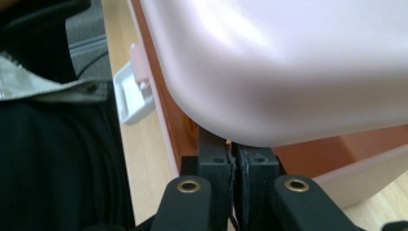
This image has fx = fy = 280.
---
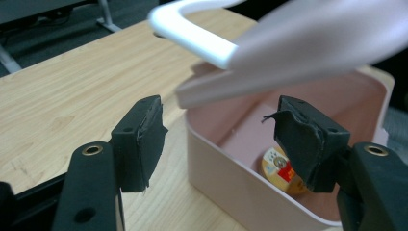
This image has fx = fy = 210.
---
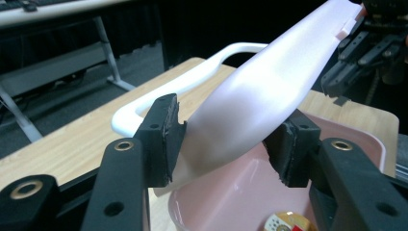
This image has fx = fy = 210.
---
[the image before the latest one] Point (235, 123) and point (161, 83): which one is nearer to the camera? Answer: point (235, 123)
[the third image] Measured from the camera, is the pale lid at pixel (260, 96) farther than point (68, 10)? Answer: nope
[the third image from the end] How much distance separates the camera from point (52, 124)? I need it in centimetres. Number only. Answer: 31.8
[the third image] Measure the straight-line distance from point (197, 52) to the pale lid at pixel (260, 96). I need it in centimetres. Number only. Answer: 159.5
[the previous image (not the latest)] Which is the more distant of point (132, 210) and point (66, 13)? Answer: point (66, 13)
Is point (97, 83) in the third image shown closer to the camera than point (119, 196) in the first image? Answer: nope
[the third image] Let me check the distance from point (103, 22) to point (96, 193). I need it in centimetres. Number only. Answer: 239.2
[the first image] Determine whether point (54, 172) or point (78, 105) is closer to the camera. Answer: point (54, 172)
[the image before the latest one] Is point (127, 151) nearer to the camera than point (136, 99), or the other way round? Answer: point (127, 151)
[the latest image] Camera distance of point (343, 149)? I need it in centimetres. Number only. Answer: 6.9
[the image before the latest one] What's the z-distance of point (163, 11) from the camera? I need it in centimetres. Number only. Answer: 14.6
